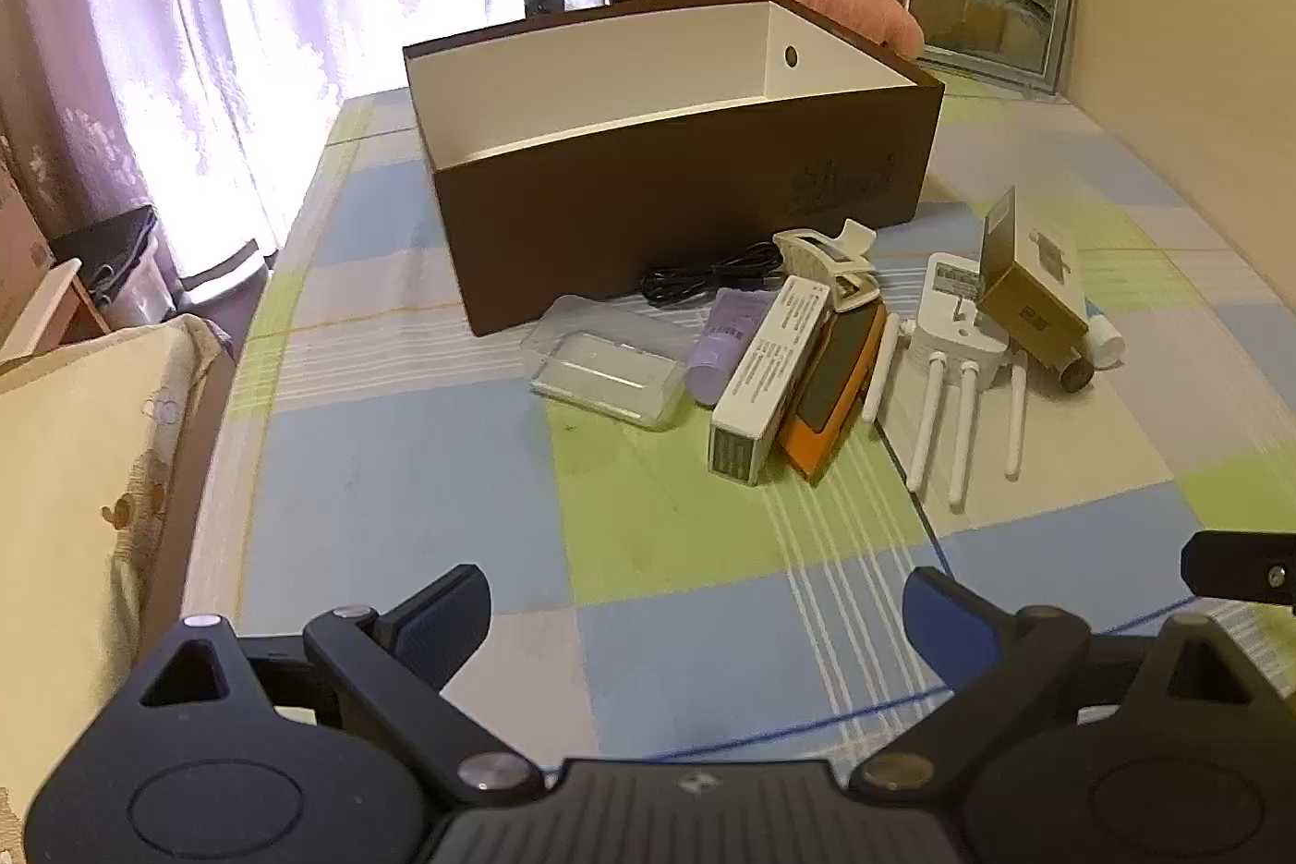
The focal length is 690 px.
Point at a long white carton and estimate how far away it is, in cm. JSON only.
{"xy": [768, 383], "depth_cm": 34.2}
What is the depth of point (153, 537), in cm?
64.4
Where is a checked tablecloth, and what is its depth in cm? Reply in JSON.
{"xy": [420, 466], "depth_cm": 34.6}
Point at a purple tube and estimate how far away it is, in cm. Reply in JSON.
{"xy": [731, 335], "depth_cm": 38.1}
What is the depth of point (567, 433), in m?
0.366
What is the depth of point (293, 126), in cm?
139.0
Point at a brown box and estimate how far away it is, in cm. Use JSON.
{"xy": [678, 188], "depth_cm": 39.7}
